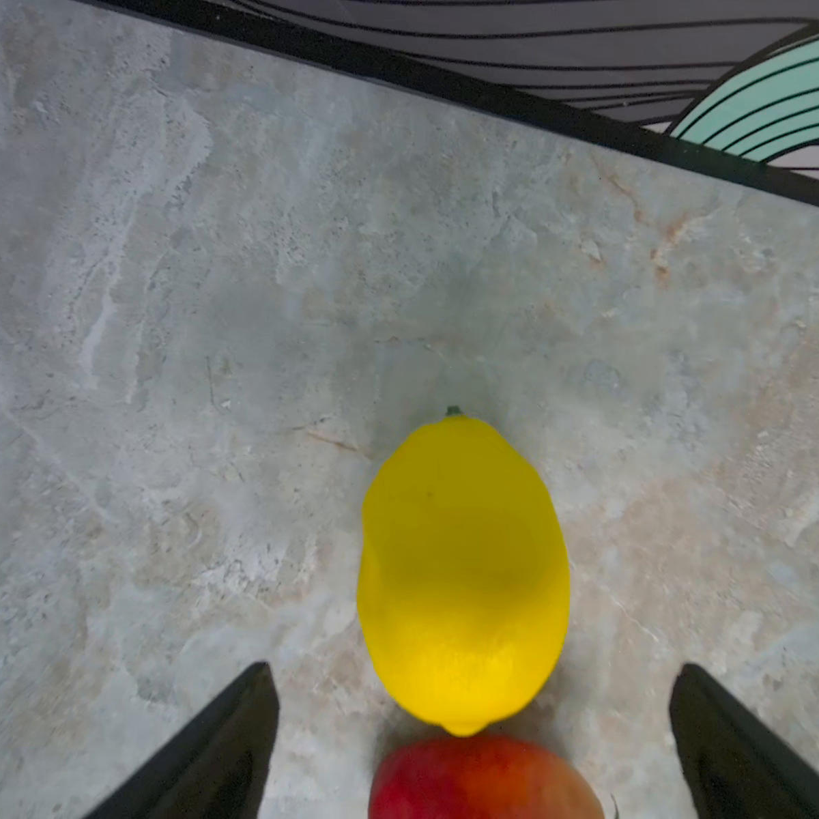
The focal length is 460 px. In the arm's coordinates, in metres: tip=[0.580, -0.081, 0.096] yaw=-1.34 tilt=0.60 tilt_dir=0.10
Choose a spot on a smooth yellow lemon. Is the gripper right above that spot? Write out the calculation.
Smooth yellow lemon: at (462, 598)
Spot straight below the gripper: (466, 640)
Offset right in the picture ≈ -0.001 m
Offset up in the picture ≈ 0.010 m
Picture right, in the arm's axes = (cos(yaw), sin(yaw)) = (cos(-1.34), sin(-1.34)) = (0.229, -0.973)
Picture up, in the arm's axes = (-sin(yaw), cos(yaw)) = (0.973, 0.229)
Move = offset right × picture right + offset up × picture up = -0.001 × (0.229, -0.973) + 0.010 × (0.973, 0.229) = (0.010, 0.003) m
Goal = tip + move = (0.580, -0.081) + (0.010, 0.003) = (0.590, -0.078) m
Length of the move = √(0.010² + 0.003²) = 0.010 m
Lined up (within 0.02 m)? 0.010 < 0.02, so yes
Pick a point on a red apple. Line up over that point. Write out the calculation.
Red apple: at (476, 777)
Spot straight below the gripper: (466, 640)
Offset right in the picture ≈ 0.005 m
Offset up in the picture ≈ -0.045 m
Picture right, in the arm's axes = (cos(yaw), sin(yaw)) = (cos(-1.34), sin(-1.34)) = (0.229, -0.973)
Picture up, in the arm's axes = (-sin(yaw), cos(yaw)) = (0.973, 0.229)
Move = offset right × picture right + offset up × picture up = 0.005 × (0.229, -0.973) + (-0.045) × (0.973, 0.229) = (-0.043, -0.015) m
Goal = tip + move = (0.580, -0.081) + (-0.043, -0.015) = (0.537, -0.096) m
Length of the move = √((-0.043)² + (-0.015)²) = 0.046 m
Lined up before the move (within 0.02 m)? 0.046 ≥ 0.02, so no
